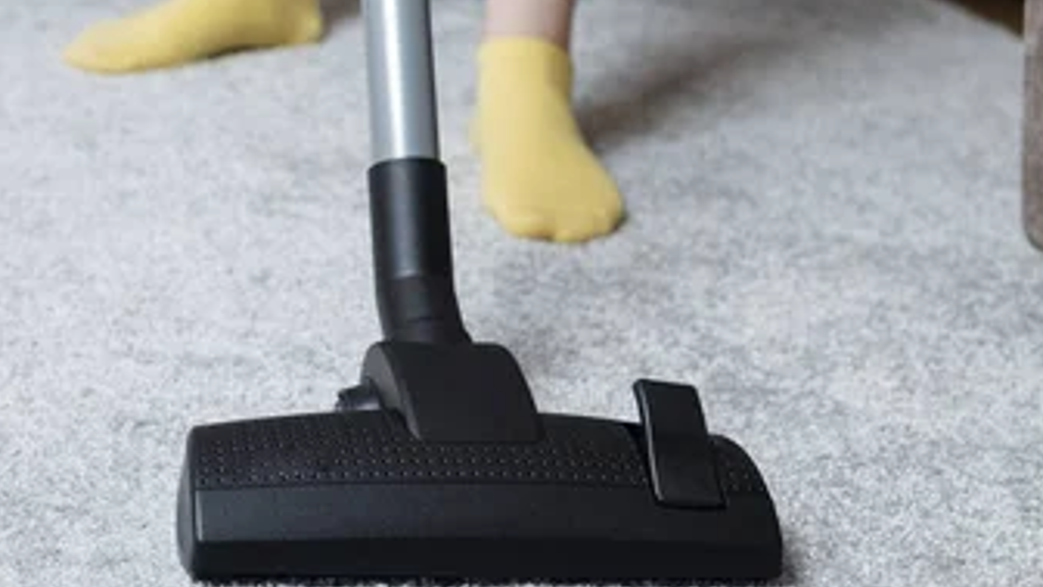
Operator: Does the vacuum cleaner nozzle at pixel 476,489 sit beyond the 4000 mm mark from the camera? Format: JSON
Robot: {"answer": false}
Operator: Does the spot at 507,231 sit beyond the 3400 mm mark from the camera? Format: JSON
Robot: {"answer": false}
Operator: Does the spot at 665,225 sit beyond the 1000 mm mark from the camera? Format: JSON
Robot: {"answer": true}
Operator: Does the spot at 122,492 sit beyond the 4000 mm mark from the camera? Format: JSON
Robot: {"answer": false}
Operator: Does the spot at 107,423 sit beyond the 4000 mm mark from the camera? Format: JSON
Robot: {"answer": false}
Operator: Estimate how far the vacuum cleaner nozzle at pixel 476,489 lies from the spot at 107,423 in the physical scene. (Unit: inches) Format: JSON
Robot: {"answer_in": 9.2}
